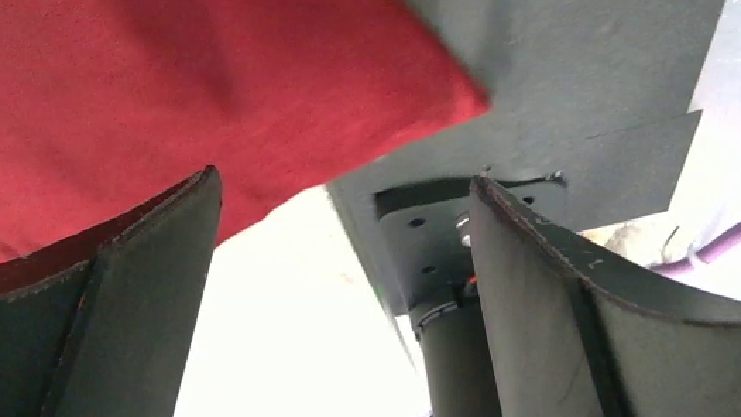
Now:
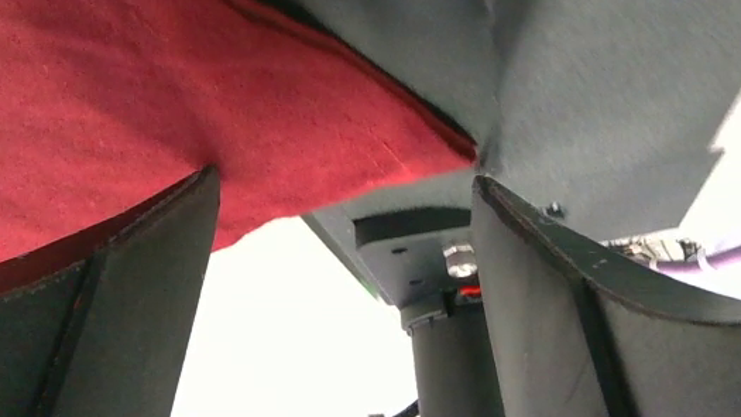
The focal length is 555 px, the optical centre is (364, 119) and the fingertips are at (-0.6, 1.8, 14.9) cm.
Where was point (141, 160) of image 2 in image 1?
[189, 112]
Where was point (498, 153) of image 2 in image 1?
[509, 107]
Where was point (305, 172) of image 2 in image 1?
[338, 127]
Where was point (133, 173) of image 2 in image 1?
[179, 127]
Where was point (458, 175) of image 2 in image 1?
[473, 135]
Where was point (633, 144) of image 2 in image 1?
[624, 100]
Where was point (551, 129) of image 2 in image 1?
[554, 79]
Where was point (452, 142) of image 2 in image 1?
[471, 88]
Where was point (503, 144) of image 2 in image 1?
[513, 96]
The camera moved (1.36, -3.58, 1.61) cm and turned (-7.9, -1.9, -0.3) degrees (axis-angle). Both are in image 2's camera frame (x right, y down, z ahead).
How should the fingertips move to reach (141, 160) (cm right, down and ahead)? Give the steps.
Same point in image 1: (189, 112)
Lens distortion: small
Without the rotation = (189, 112) rotated by (7.9, 1.9, 0.3) degrees = (207, 34)
Shift in y = 34 - 160 = -126 px
Pixels from centre = 34 - 119 = -85 px
Depth = (focal length * move down - pixels from centre * move ahead) / shift = (555 * (-3.58) - (-85) * 1.61) / (-126) = (-1986.9 - (-136.85)) / (-126) = -1850.05 / (-126) = 14.7 cm
Right of the camera = (x - centre x) * depth / focal length = (141 - 364) * 14.7 / 555 = -5.9 cm
Down from the camera = (y - centre y) * depth / focal length = (160 - 119) * 14.7 / 555 = 1.1 cm
From the fingertips = (right, down, depth) - fingertips = (-5.9, 1.1, 14.7) - (-0.6, 1.8, 14.9) = (-5.3, -0.7, -0.2) cm
Would the fingertips close on that exact spot? no
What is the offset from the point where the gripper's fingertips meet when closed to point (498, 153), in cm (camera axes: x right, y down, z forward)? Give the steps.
Same point in image 1: (509, 107)
Lens distortion: small
Without the rotation = (509, 107) rotated by (7.9, 1.9, 0.3) degrees = (531, 30)
Shift in y = 30 - 153 = -123 px
Pixels from centre = 30 - 119 = -89 px
Depth = (focal length * move down - pixels from centre * move ahead) / shift = (555 * (-3.58) - (-89) * 1.61) / (-123) = (-1986.9 - (-143.29)) / (-123) = -1843.61 / (-123) = 15.0 cm
Right of the camera = (x - centre x) * depth / focal length = (498 - 364) * 15.0 / 555 = 3.6 cm
Down from the camera = (y - centre y) * depth / focal length = (153 - 119) * 15.0 / 555 = 0.9 cm
From the fingertips = (right, down, depth) - fingertips = (3.6, 0.9, 15.0) - (-0.6, 1.8, 14.9) = (4.2, -0.9, 0.1) cm
Would the fingertips close on that exact spot? maybe
